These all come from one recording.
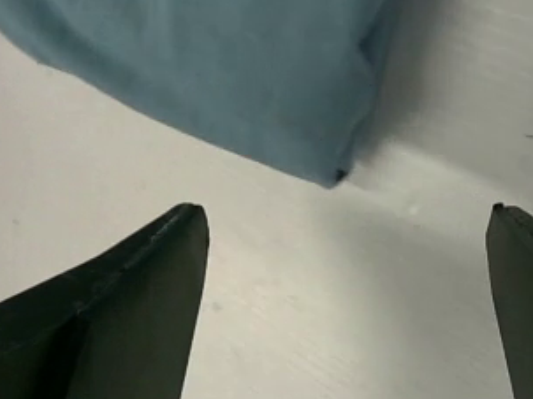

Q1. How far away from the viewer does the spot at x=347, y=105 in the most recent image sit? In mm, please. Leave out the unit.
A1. 169

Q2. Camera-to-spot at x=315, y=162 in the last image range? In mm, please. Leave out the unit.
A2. 181

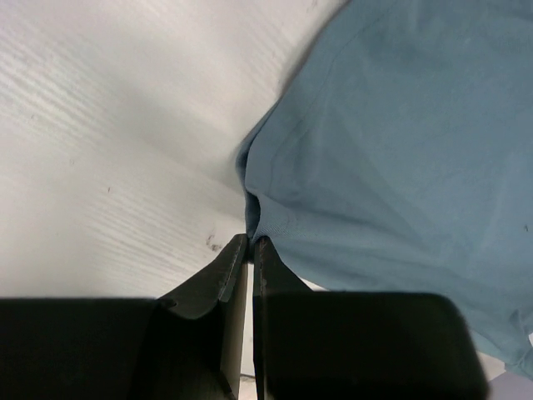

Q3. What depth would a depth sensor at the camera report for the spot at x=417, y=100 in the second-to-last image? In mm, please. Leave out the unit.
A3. 161

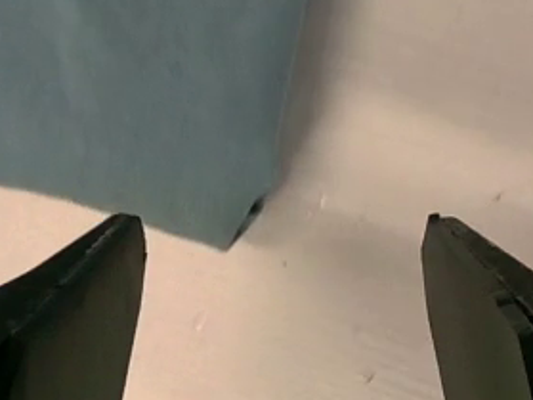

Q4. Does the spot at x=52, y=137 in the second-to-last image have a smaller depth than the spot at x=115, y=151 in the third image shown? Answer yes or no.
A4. yes

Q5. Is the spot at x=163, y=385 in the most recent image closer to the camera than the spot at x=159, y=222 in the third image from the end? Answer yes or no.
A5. no

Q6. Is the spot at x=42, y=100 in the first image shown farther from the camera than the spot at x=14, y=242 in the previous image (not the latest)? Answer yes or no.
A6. yes

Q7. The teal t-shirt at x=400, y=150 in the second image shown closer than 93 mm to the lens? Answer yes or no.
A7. no

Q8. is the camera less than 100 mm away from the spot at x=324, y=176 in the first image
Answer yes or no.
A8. no

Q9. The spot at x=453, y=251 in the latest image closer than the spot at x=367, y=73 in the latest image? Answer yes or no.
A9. yes

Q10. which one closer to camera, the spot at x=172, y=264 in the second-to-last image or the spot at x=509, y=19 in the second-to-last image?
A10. spot at x=509, y=19 in the second-to-last image

